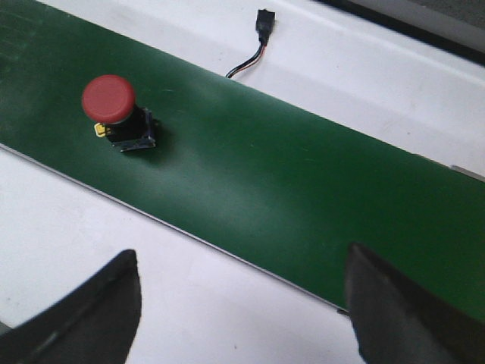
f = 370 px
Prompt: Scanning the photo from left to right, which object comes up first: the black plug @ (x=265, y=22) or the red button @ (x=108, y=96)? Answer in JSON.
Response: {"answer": "the red button"}

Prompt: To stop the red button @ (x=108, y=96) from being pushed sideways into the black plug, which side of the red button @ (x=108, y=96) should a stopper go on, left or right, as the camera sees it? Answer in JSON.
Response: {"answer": "right"}

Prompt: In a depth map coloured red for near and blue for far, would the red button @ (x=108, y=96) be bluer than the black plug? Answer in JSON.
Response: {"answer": "no"}

